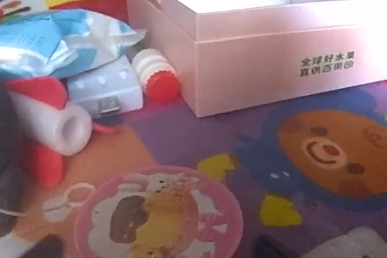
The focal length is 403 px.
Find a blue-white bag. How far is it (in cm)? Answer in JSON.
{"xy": [43, 42], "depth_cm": 22.1}
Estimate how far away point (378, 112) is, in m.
0.246
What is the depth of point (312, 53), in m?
0.247
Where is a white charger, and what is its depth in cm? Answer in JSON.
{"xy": [107, 90], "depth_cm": 25.8}
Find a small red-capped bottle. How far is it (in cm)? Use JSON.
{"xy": [155, 74], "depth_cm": 25.9}
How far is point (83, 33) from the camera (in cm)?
25.2
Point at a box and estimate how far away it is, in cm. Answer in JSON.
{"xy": [274, 42], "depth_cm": 23.4}
